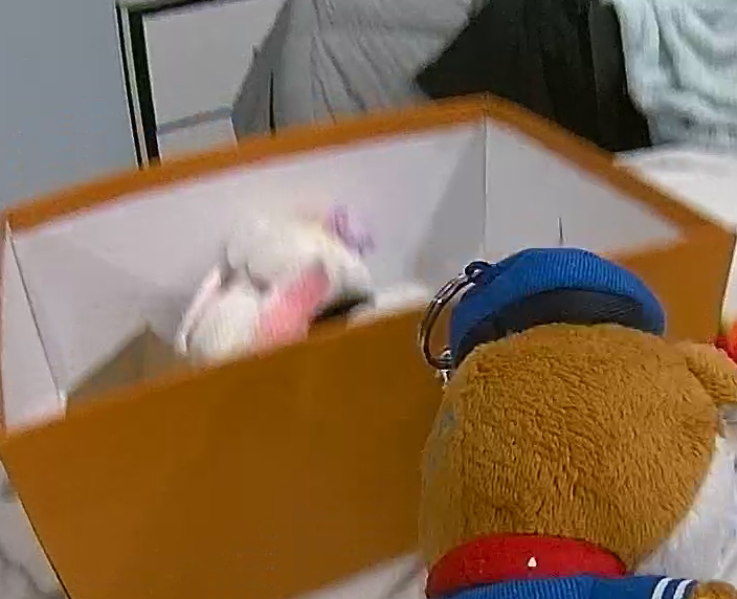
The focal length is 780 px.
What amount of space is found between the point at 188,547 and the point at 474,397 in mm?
166

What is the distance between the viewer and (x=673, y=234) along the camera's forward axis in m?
0.34

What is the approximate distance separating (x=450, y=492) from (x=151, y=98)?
1.88m

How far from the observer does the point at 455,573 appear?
0.398 ft

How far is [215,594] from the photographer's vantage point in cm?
27.8

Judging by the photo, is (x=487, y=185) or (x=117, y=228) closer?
(x=117, y=228)

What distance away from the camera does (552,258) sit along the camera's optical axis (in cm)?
15.2

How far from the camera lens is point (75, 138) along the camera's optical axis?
174.0 cm

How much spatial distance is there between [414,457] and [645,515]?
0.585ft

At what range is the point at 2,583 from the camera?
318 mm

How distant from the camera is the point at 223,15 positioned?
183.0 cm

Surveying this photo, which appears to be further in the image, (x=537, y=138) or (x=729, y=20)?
(x=729, y=20)

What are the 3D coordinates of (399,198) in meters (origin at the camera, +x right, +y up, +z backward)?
(0.018, 0.063, -0.484)

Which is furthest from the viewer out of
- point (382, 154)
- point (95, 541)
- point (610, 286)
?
point (382, 154)

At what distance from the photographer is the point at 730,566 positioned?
29.2 cm

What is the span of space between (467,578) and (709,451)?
4.6cm

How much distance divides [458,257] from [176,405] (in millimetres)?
313

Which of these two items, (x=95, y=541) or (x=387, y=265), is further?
(x=387, y=265)

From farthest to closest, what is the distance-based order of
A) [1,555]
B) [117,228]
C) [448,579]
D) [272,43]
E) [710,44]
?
1. [272,43]
2. [710,44]
3. [117,228]
4. [1,555]
5. [448,579]

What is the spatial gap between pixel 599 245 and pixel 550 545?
0.31 meters

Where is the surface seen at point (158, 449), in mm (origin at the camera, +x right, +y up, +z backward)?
(-68, -45, -241)

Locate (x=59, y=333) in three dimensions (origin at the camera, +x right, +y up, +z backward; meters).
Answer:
(-0.179, -0.013, -0.427)

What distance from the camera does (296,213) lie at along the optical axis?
46.0 centimetres
